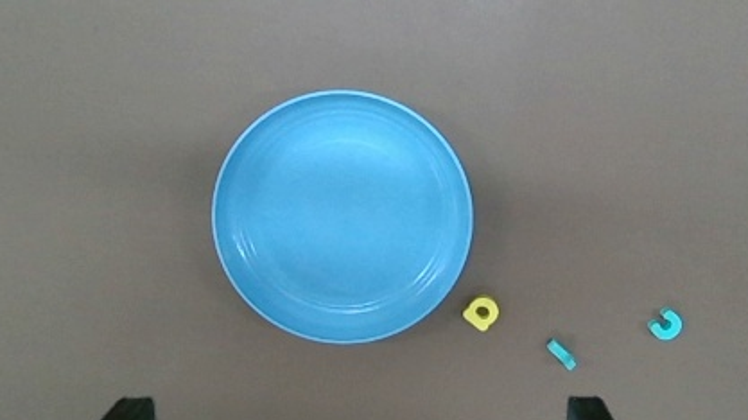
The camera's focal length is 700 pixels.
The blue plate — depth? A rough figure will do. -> 55 cm
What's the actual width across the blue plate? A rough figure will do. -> 20 cm
